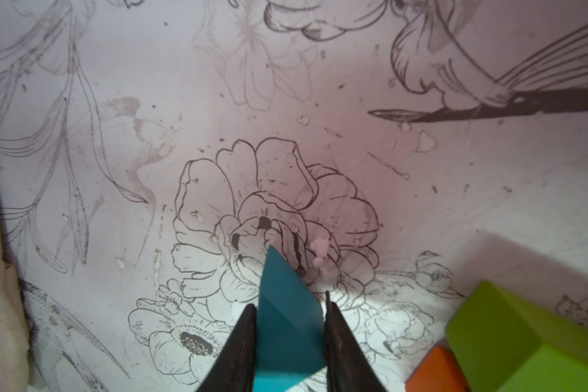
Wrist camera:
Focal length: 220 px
In which lateral direction, left or right, does the green block at <514, 338> sit relative to the gripper? Reply in plain English. Right.
How far are you from the teal wedge at <287, 333>? Measure from the fingertips. In mm, please. Reply in plain English. 13 mm.
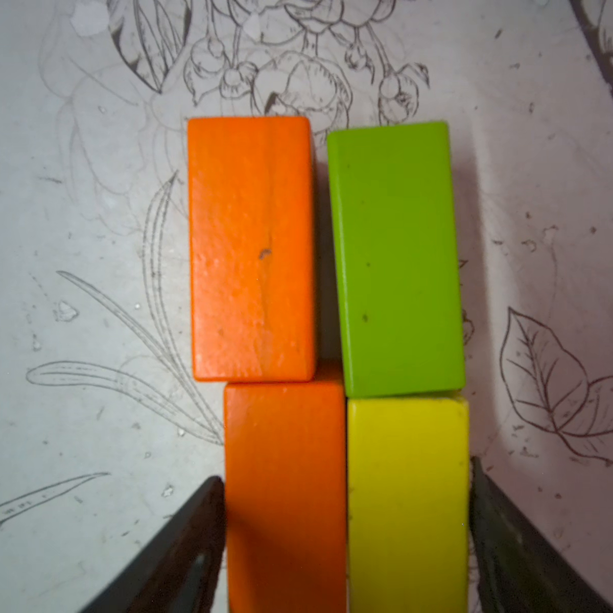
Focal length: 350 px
In which lateral direction, left or right, does the green brick at <398, 259> sit relative to the gripper? Reply in plain English. Right.
How far are you from the yellow brick at <407, 499>? Measure from the fingertips. In mm, please. Reply in plain English. 19 mm.
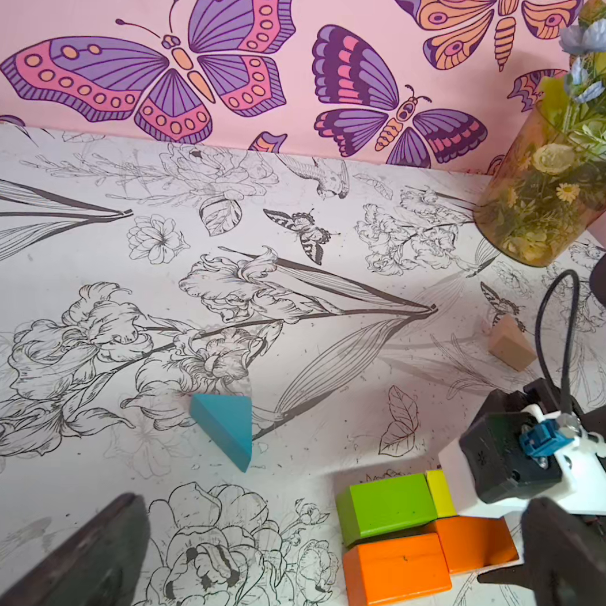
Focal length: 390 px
In which lateral direction, left or right, does the tan wedge at <512, 341> sit relative to the gripper? Reply in plain English. Right.
